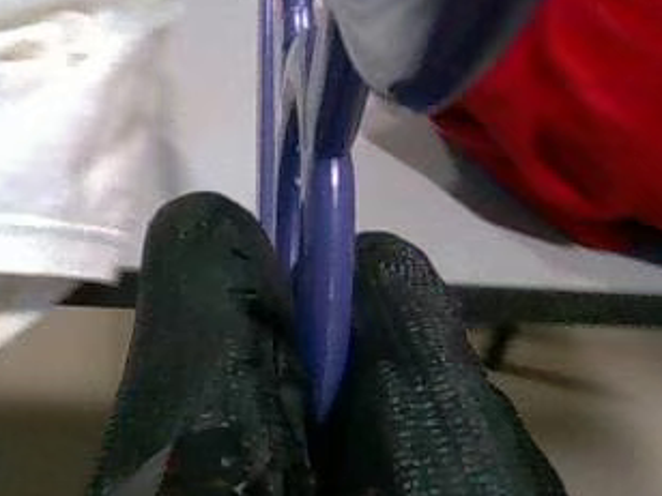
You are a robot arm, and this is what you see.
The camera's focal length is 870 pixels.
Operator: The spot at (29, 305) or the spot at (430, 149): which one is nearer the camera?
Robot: The spot at (29, 305)
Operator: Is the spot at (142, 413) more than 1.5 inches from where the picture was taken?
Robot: Yes
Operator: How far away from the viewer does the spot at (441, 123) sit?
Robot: 12.7 inches
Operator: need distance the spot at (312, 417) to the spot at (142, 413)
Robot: 0.6 inches
